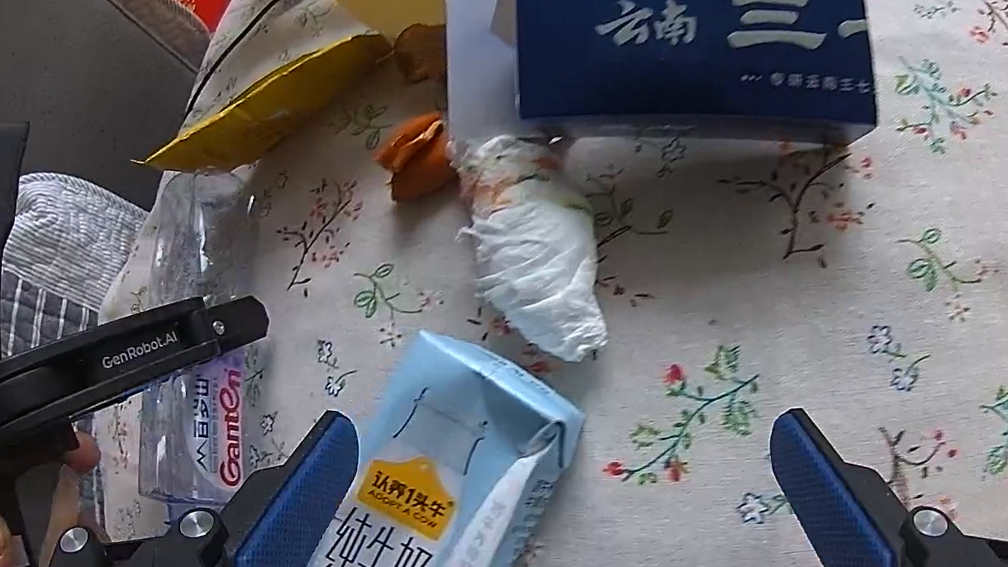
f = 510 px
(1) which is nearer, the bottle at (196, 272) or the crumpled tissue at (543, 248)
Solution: the crumpled tissue
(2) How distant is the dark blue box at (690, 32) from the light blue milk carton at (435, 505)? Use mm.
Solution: 153 mm
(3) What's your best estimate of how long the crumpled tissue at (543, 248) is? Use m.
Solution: 0.069 m
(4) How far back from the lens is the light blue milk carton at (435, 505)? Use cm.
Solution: 13.6 cm
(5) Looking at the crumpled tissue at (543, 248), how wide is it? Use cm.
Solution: 3.7 cm
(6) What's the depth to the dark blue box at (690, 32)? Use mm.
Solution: 127 mm
